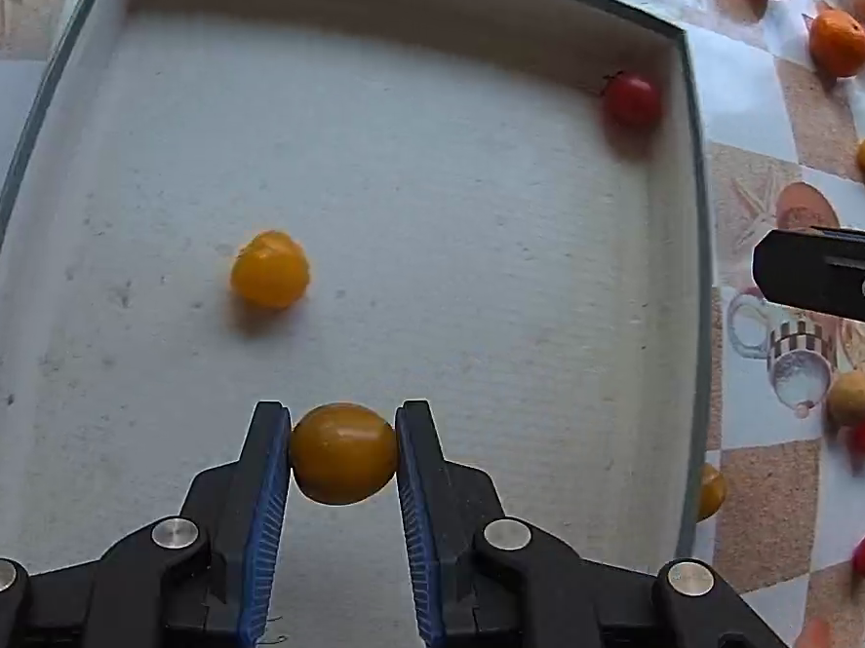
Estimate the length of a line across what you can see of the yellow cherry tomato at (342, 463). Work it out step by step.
Actual span ≈ 2.1 cm
Edge pixels: (342, 402), (342, 504)
Span in the image = 504 - 402 = 102 px
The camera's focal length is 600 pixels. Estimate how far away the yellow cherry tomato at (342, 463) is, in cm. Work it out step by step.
Distance from the camera = focal length * actual span / span in the image = 600 * 2.1 / 102 = 12.4 cm
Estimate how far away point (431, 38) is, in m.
0.211
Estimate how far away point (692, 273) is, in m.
0.171
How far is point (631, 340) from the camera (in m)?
0.191
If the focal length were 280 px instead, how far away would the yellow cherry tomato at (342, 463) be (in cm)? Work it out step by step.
Distance from the camera = focal length * actual span / span in the image = 280 * 2.1 / 102 = 5.8 cm
